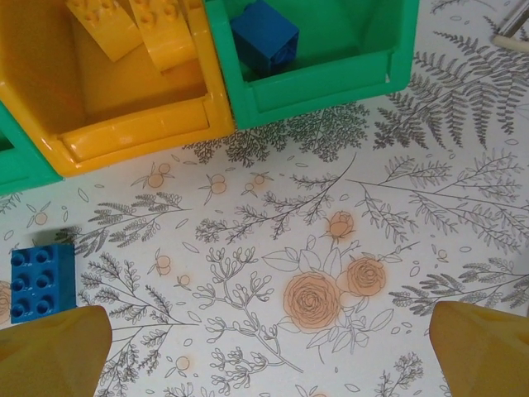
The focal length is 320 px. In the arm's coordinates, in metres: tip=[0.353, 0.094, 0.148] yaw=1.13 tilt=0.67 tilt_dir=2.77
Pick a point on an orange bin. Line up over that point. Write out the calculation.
Orange bin: pixel (94, 112)
Going straight down, the gripper lands at: (279, 293)
Gap right in the image ≈ -0.138 m
Gap up in the image ≈ 0.135 m
Image right, in the arm's axes = (cos(yaw), sin(yaw)) = (cos(1.13), sin(1.13)) = (0.427, 0.904)
Image up, in the arm's axes = (-sin(yaw), cos(yaw)) = (-0.904, 0.427)
Move = gap right × image right + gap up × image up = -0.138 × (0.427, 0.904) + 0.135 × (-0.904, 0.427) = (-0.181, -0.067) m
New position = tip + move = (0.353, 0.094) + (-0.181, -0.067) = (0.172, 0.027) m
Distance to move = √((-0.181)² + (-0.067)²) = 0.193 m
Lined up before the move (within 0.02 m)? 0.193 ≥ 0.02, so no
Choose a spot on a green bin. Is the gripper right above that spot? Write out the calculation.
Green bin: pixel (355, 45)
Going straight down, the gripper lands at: (279, 293)
Gap right in the image ≈ 0.065 m
Gap up in the image ≈ 0.185 m
Image right, in the arm's axes = (cos(yaw), sin(yaw)) = (cos(1.13), sin(1.13)) = (0.427, 0.904)
Image up, in the arm's axes = (-sin(yaw), cos(yaw)) = (-0.904, 0.427)
Move = gap right × image right + gap up × image up = 0.065 × (0.427, 0.904) + 0.185 × (-0.904, 0.427) = (-0.139, 0.138) m
New position = tip + move = (0.353, 0.094) + (-0.139, 0.138) = (0.214, 0.232) m
Distance to move = √((-0.139)² + 0.138²) = 0.196 m
Lined up (within 0.02 m)? 0.196 ≥ 0.02, so no
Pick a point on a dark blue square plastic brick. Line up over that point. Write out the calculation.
Dark blue square plastic brick: pixel (43, 270)
Going straight down, the gripper lands at: (279, 293)
Gap right in the image ≈ -0.155 m
Gap up in the image ≈ 0.017 m
Image right, in the arm's axes = (cos(yaw), sin(yaw)) = (cos(1.13), sin(1.13)) = (0.427, 0.904)
Image up, in the arm's axes = (-sin(yaw), cos(yaw)) = (-0.904, 0.427)
Move = gap right × image right + gap up × image up = -0.155 × (0.427, 0.904) + 0.017 × (-0.904, 0.427) = (-0.082, -0.133) m
New position = tip + move = (0.353, 0.094) + (-0.082, -0.133) = (0.271, -0.039) m
Distance to move = √((-0.082)² + (-0.133)²) = 0.156 m
Lined up before the move (within 0.02 m)? 0.156 ≥ 0.02, so no
